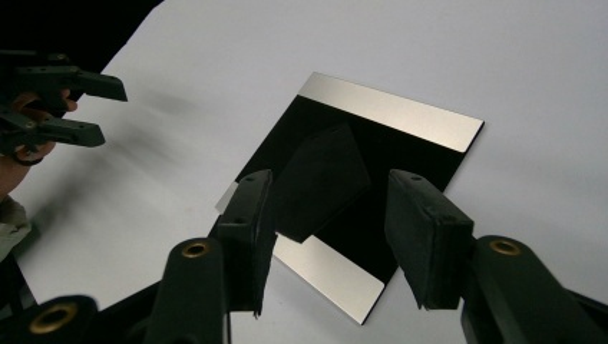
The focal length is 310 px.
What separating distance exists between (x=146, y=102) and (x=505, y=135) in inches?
15.45

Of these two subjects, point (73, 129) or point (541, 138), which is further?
point (73, 129)

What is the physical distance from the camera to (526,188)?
0.193m

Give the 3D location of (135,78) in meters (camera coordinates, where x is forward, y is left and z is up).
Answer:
(0.436, 0.236, 0.132)

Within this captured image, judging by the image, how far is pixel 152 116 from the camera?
0.380m

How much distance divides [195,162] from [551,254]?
29.2cm

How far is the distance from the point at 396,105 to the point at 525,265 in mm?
207

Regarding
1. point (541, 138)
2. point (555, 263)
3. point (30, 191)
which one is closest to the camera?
point (555, 263)

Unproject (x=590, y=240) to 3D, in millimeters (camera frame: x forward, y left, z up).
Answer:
(170, -157, -38)

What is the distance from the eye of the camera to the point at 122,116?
0.406m

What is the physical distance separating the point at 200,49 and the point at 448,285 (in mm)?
415

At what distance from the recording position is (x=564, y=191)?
7.26 inches

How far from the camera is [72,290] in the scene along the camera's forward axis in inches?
12.08

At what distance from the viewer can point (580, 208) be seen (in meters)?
0.178

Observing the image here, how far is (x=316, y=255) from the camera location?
0.738 ft

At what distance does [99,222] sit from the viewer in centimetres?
33.5

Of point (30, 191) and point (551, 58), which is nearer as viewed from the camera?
point (551, 58)
